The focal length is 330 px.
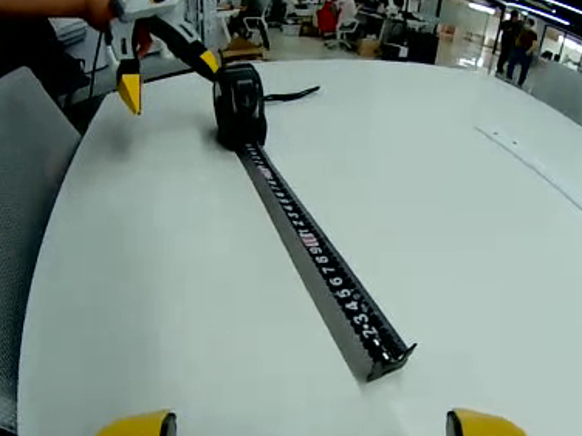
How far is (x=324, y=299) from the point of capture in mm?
200

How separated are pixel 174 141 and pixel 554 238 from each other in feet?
1.45

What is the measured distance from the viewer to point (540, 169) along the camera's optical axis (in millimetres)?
376

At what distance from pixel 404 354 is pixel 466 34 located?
6282 millimetres

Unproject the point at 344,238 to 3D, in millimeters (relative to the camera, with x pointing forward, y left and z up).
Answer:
(247, -41, -16)

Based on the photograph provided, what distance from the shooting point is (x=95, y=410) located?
0.14m

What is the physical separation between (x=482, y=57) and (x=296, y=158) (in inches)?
237.43

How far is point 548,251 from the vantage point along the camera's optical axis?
9.50 inches

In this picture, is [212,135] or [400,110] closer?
[212,135]

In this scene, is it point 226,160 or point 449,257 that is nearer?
point 449,257

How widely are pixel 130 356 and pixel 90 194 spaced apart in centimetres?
20.6

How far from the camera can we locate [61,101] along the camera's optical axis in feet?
2.96

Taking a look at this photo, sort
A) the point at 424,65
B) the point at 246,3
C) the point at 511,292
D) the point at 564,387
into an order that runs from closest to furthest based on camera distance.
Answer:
1. the point at 564,387
2. the point at 511,292
3. the point at 424,65
4. the point at 246,3

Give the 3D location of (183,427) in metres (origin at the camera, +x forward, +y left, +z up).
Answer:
(0.136, 0.058, -0.105)

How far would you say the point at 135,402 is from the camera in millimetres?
144

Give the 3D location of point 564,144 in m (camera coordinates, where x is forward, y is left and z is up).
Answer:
(0.492, -0.554, 0.177)

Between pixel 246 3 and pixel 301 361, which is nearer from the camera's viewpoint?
pixel 301 361

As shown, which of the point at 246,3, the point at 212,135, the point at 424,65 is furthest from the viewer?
the point at 246,3

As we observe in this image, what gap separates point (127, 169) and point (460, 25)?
20.347 ft

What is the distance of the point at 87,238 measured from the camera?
0.24 m

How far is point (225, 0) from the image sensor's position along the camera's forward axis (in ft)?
14.54

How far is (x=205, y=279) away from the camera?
21.4cm

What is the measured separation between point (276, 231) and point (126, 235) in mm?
126
